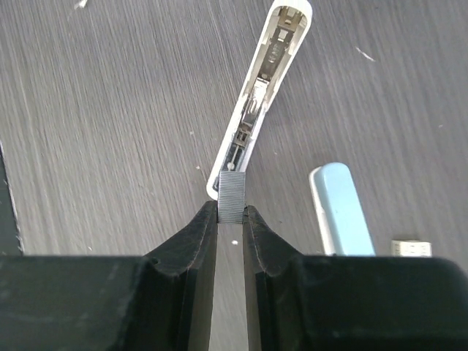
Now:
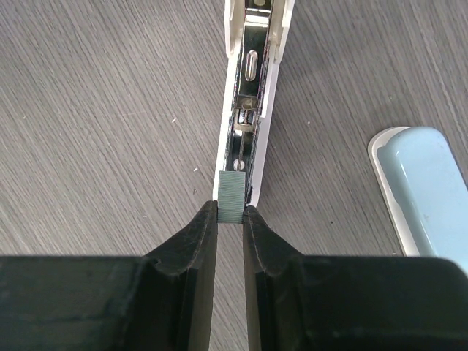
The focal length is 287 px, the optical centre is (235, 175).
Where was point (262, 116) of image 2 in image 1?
[251, 138]
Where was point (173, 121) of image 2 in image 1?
[191, 133]
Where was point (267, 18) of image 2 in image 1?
[266, 85]
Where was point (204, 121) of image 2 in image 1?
[211, 137]
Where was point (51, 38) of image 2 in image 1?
[126, 65]
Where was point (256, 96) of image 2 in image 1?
[251, 125]
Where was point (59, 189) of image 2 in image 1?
[93, 161]
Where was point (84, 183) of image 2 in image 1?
[114, 161]
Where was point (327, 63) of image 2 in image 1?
[291, 121]
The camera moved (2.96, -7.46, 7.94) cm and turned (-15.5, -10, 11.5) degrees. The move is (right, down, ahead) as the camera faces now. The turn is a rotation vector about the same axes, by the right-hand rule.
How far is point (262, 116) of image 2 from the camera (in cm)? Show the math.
In image 1: (251, 138)
Lens distortion: small
With the camera's turn undone = (251, 138) rotated by (15.5, 10, -11.5) degrees = (289, 44)
Shift in y = 44 − 116 = -72 px
Pixels from centre = 44 − 175 = -131 px
Depth = (focal length × move down − pixels from centre × move ahead) / shift = (287 × (-7.46) − (-131) × 7.94) / (-72) = (-2141.02 − (-1040.14)) / (-72) = -1100.88 / (-72) = 15.3 cm
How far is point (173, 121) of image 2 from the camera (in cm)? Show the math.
In image 1: (191, 133)
Lens distortion: small
With the camera's turn undone = (191, 133) rotated by (15.5, 10, -11.5) degrees = (224, 55)
Shift in y = 55 − 121 = -66 px
Pixels from centre = 55 − 175 = -120 px
Depth = (focal length × move down − pixels from centre × move ahead) / shift = (287 × (-7.46) − (-120) × 7.94) / (-66) = (-2141.02 − (-952.8)) / (-66) = -1188.22 / (-66) = 18.0 cm
